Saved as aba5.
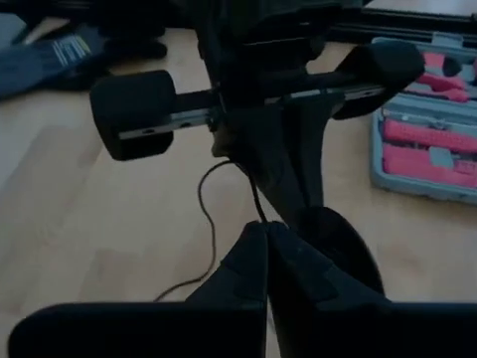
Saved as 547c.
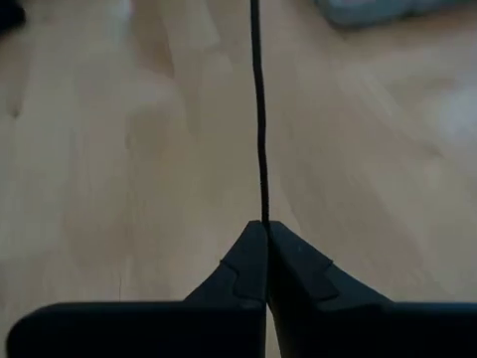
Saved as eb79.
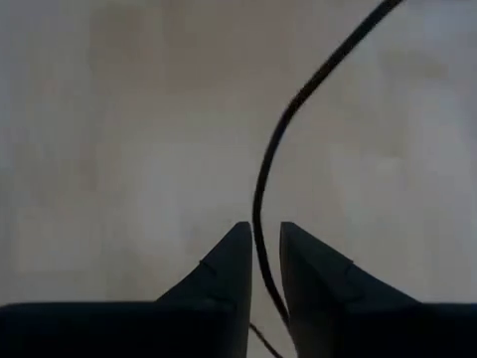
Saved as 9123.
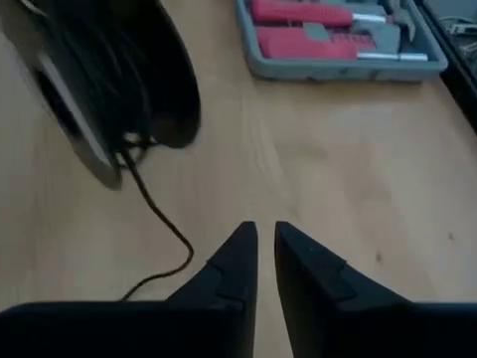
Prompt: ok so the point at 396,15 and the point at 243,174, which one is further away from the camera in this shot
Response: The point at 396,15.

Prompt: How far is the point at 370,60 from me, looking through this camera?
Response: Approximately 30 cm.

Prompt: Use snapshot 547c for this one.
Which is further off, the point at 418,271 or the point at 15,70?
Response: The point at 15,70.

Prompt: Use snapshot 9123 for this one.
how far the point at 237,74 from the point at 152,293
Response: Approximately 19 cm.

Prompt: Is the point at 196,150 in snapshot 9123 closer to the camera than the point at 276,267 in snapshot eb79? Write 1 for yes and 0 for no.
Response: 0

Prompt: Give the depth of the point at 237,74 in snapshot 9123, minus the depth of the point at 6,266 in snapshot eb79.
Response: 13 cm.

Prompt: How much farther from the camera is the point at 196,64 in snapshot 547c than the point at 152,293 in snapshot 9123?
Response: 7 cm.

